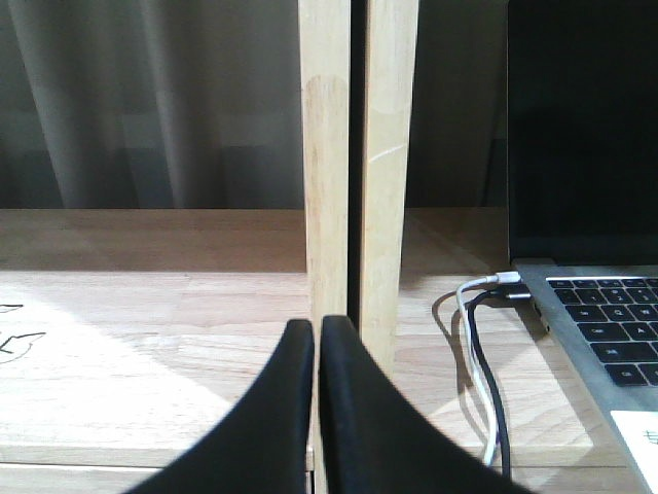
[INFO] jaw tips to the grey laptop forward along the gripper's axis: 32.1 cm
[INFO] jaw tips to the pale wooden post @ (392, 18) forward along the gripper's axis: 9.4 cm
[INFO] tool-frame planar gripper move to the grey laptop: right 21.3 cm, up 4.8 cm
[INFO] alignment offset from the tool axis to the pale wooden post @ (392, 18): right 2.8 cm, up 7.4 cm
